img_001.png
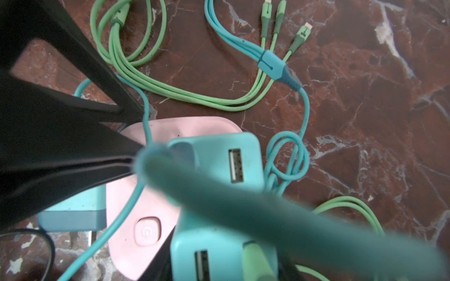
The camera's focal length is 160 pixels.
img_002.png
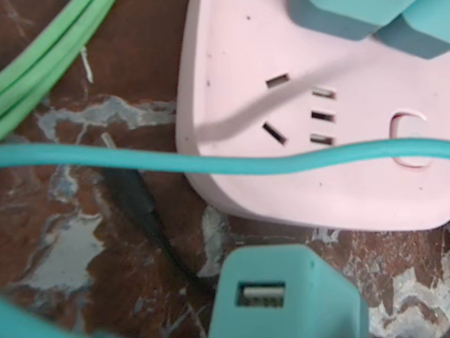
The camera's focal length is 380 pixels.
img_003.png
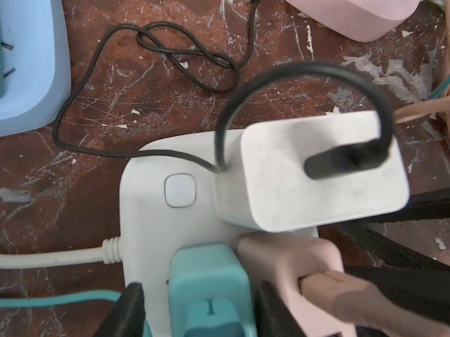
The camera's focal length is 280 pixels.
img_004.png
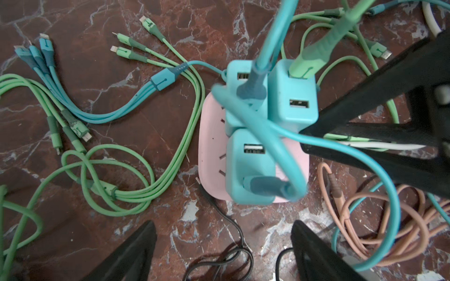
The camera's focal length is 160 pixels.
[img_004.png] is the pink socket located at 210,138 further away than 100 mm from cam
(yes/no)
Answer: Yes.
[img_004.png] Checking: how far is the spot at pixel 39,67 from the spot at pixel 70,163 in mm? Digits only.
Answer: 102
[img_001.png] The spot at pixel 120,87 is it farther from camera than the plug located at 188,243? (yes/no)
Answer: Yes.
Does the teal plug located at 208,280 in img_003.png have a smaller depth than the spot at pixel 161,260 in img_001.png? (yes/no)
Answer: No.
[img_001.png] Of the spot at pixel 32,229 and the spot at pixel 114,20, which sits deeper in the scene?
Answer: spot at pixel 114,20
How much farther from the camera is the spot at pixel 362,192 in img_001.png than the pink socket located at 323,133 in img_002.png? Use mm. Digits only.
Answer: 47
